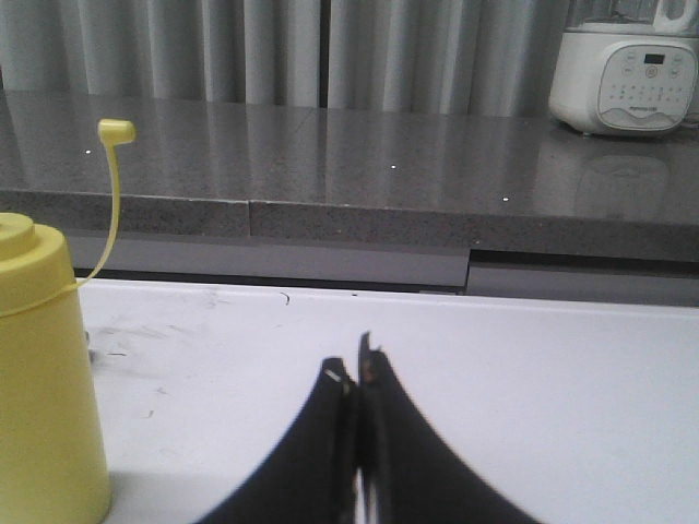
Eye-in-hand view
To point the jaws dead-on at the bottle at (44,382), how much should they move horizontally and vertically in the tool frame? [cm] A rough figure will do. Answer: left 14 cm, down 7 cm
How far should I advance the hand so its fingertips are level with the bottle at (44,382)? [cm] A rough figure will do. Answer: around 11 cm
